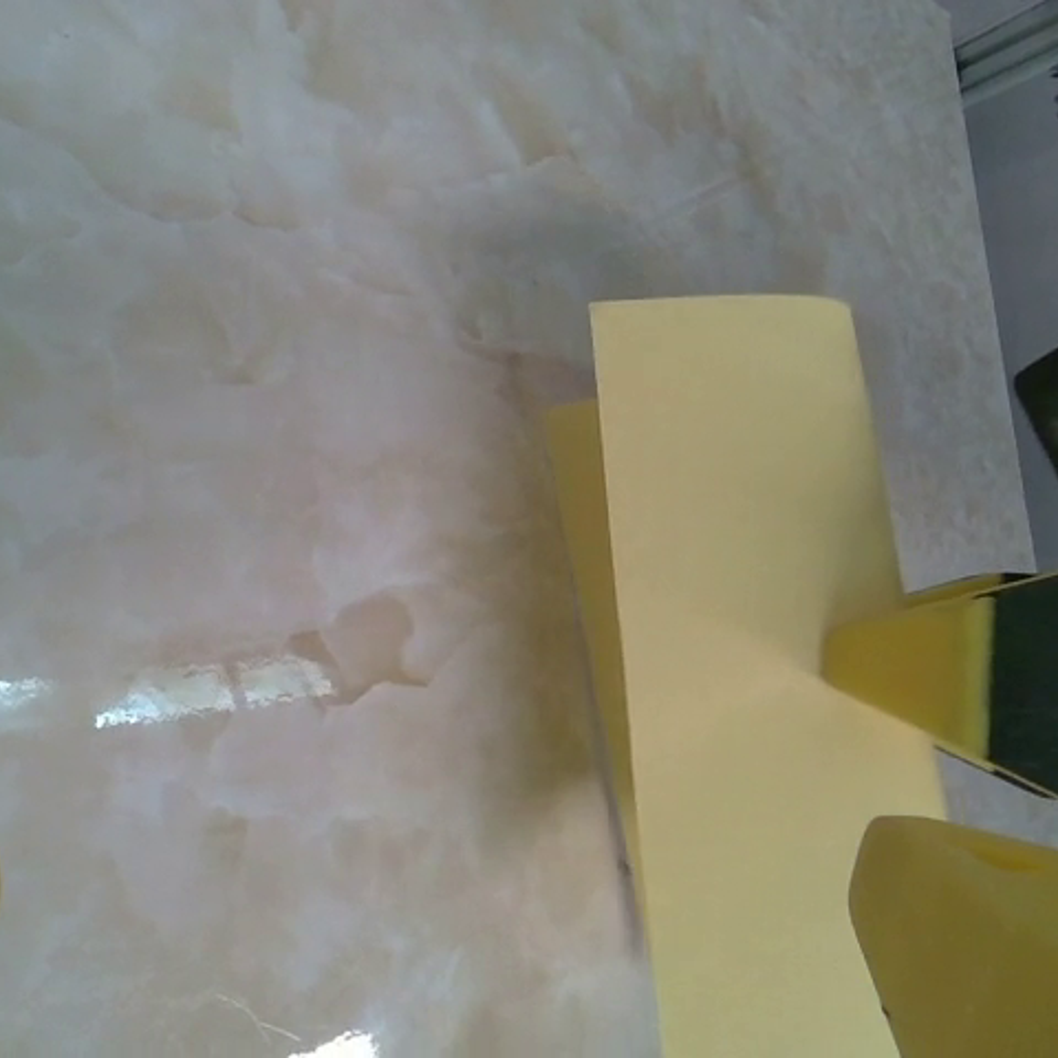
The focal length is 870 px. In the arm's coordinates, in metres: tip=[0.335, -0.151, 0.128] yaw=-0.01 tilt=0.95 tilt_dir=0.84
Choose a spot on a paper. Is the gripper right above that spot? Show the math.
Paper: pixel (754, 662)
Going straight down, the gripper lands at: (46, 784)
Gap right in the image ≈ 0.124 m
Gap up in the image ≈ 0.026 m
Image right, in the arm's axes = (cos(yaw), sin(yaw)) = (cos(-0.01), sin(-0.01)) = (1.000, -0.010)
Image up, in the arm's axes = (-sin(yaw), cos(yaw)) = (0.010, 1.000)
Move = gap right × image right + gap up × image up = 0.124 × (1.000, -0.010) + 0.026 × (0.010, 1.000) = (0.124, 0.025) m
Target = tip + move = (0.335, -0.151) + (0.124, 0.025) = (0.459, -0.126) m
Distance to move = √(0.124² + 0.025²) = 0.126 m
Lined up (within 0.02 m)? 0.126 ≥ 0.02, so no
